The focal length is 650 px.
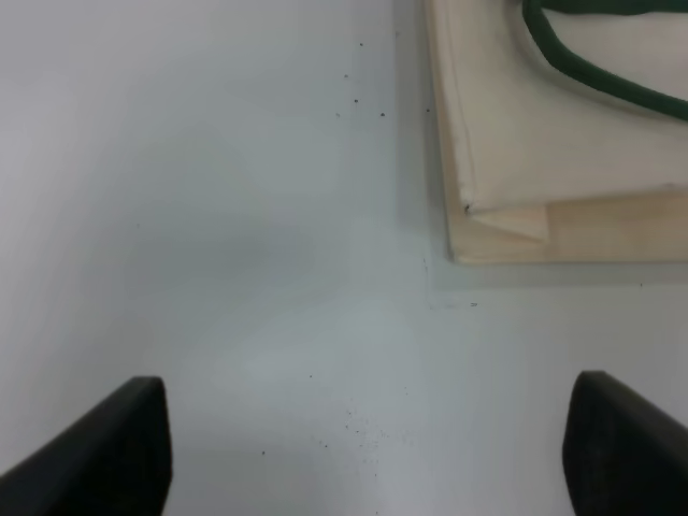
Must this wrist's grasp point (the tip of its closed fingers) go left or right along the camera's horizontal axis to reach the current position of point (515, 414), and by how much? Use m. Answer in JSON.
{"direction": "right", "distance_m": 0.087}

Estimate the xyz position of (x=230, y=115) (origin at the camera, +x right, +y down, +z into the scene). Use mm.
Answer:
(-86, -106, 474)

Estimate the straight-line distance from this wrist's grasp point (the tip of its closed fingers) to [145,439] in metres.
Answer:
0.040

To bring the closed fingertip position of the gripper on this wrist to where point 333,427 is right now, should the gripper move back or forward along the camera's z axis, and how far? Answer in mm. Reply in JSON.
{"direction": "forward", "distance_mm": 231}

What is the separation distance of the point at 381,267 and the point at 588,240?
125 mm

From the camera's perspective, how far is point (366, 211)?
1.408 feet

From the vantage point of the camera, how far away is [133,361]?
1.227ft

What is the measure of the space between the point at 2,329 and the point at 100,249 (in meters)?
0.072

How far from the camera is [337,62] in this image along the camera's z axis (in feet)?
1.643

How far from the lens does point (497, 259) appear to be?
0.407m

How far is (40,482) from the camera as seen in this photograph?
86 mm

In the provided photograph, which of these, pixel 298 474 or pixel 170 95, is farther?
pixel 170 95

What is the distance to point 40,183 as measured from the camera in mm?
441

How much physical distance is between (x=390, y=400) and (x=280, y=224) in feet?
0.449

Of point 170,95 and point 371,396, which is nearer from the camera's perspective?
point 371,396

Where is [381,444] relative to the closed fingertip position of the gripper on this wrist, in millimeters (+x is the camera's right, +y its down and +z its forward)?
(13, 67, 226)

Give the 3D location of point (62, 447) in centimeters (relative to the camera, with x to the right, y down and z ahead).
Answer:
(-4.1, 2.7, 9.4)

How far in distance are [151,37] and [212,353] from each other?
0.280 m

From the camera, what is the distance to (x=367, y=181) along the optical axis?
0.442 meters

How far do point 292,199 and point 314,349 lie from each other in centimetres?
11.0

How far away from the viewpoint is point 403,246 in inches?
16.32

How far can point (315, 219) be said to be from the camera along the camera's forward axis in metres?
0.426

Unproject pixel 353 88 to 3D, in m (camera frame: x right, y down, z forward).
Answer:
(0.002, -0.129, 0.487)

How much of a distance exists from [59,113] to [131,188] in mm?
93
